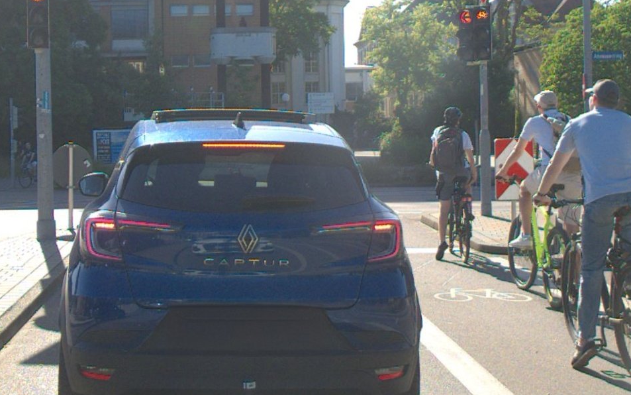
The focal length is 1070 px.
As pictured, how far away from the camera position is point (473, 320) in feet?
29.0

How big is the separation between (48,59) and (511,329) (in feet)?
150

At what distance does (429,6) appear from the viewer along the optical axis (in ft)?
242

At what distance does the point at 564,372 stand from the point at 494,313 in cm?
208

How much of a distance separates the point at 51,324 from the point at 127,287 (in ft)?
12.0

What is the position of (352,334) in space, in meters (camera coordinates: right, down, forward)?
(0.17, 0.59, 4.98)

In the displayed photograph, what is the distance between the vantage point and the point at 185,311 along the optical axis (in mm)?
4787

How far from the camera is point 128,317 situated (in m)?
4.80

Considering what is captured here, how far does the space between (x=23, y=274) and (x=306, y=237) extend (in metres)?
6.23

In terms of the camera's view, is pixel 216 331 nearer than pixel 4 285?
Yes

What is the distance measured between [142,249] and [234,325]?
535 mm

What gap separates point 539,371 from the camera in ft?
23.2

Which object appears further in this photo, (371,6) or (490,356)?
(371,6)

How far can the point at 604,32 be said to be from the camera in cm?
4477

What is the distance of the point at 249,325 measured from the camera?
4815 mm

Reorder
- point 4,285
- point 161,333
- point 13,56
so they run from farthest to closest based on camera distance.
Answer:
point 13,56 > point 4,285 > point 161,333

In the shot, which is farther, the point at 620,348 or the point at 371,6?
the point at 371,6

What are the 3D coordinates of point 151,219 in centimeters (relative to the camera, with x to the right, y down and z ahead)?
(-75, 10, 485)

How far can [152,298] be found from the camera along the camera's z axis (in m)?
4.82

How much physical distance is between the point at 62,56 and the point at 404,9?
27586 mm

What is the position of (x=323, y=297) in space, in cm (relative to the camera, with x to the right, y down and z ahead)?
(3, 43, 488)

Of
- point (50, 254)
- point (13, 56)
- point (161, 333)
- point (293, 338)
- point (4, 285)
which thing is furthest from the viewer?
point (13, 56)

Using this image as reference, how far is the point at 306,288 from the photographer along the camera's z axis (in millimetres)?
4923
